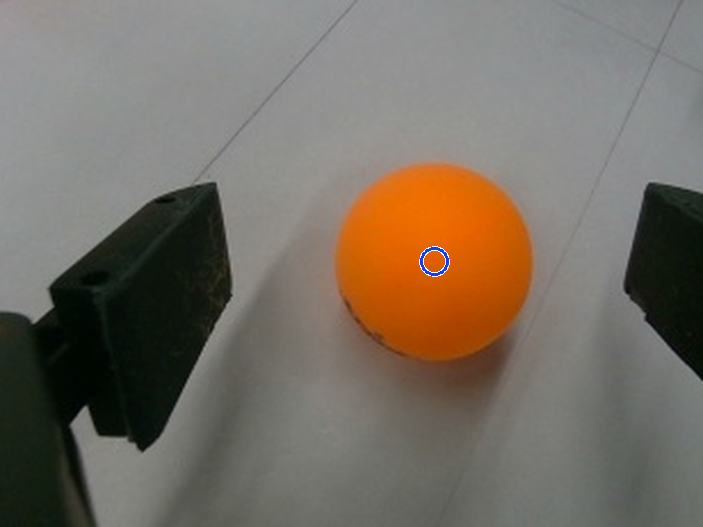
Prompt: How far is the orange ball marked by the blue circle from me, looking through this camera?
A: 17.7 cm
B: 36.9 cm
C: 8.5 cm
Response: C

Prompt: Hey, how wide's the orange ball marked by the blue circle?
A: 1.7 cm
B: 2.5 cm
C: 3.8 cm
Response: C

